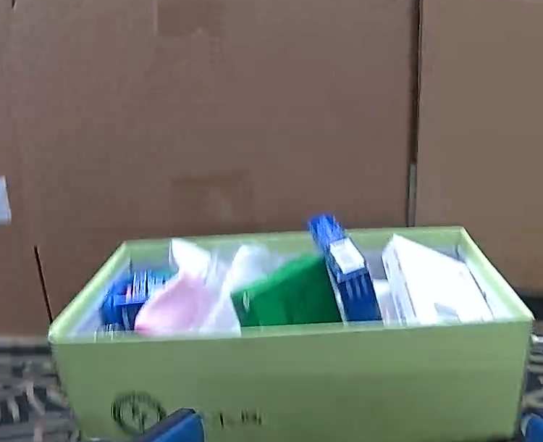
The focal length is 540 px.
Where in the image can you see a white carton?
(429, 286)

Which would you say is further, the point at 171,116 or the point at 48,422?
the point at 171,116

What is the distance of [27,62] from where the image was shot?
1.384 feet

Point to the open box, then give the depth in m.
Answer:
(299, 380), 0.269 m

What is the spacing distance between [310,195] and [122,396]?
230 mm

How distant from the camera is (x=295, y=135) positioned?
0.429 metres

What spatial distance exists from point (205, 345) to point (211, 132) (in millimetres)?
213

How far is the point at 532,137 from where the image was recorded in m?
0.411

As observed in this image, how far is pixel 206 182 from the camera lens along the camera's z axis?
0.444 metres

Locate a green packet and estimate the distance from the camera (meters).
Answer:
(292, 293), 0.291 meters

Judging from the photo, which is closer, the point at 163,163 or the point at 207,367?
the point at 207,367

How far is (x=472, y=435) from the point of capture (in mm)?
288

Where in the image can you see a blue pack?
(346, 268)

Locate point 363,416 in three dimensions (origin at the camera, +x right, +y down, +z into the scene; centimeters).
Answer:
(4.8, 10.6, 27.5)

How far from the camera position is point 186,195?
0.447m

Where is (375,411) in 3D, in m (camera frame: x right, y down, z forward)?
(0.054, 0.102, 0.273)

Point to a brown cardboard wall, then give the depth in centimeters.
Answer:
(444, 83), 40.8 centimeters

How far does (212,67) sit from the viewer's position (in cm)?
41.8

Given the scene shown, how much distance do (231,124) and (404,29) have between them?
15.6 cm

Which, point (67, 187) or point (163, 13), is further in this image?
point (67, 187)

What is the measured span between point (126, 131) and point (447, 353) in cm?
30.9

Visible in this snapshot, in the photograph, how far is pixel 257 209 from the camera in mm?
448
